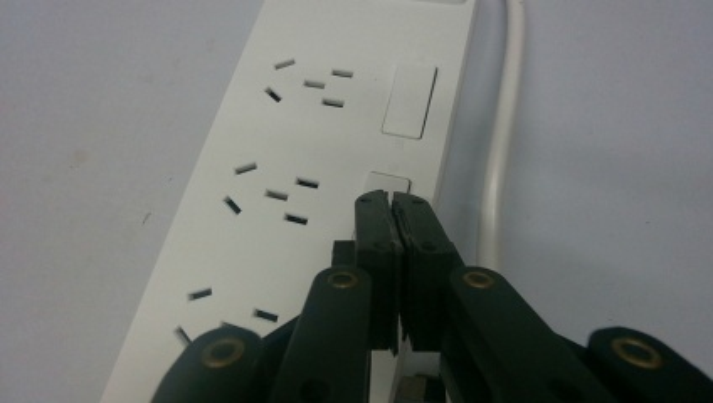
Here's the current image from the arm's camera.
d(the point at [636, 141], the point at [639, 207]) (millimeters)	26
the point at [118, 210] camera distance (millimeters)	158
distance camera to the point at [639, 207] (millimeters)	130
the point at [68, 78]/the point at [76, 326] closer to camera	point at [76, 326]
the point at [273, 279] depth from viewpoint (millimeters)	115
